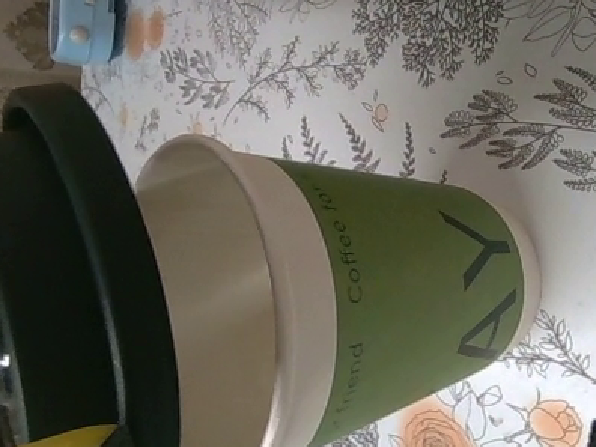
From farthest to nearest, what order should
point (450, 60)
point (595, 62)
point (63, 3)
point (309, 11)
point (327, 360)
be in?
point (63, 3)
point (309, 11)
point (450, 60)
point (595, 62)
point (327, 360)

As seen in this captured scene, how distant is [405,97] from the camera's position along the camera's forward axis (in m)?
0.233

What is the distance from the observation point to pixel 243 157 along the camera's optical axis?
0.425ft

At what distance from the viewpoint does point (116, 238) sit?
0.093 meters

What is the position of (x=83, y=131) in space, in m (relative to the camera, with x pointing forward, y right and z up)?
(0.101, -0.035, 0.015)

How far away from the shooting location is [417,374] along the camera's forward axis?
0.145 metres

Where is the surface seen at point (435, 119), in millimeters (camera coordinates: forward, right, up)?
(221, 53, 40)

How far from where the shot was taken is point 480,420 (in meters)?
0.207

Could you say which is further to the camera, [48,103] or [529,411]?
[529,411]

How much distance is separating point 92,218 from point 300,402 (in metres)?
0.054

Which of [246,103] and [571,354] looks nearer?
[571,354]

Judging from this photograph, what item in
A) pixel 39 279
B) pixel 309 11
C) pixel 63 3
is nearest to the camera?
pixel 39 279

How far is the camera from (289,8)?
0.980 feet

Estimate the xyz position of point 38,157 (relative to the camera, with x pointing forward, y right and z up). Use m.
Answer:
(0.104, -0.044, 0.011)

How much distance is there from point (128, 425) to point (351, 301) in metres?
0.051

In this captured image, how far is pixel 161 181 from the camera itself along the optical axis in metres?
0.148

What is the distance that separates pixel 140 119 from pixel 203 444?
0.366 meters

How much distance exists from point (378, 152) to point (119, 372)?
176mm

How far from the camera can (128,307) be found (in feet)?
0.299

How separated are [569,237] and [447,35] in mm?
88

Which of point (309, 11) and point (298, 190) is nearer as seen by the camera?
point (298, 190)

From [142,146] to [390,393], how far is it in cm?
37.3

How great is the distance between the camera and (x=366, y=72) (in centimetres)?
25.2
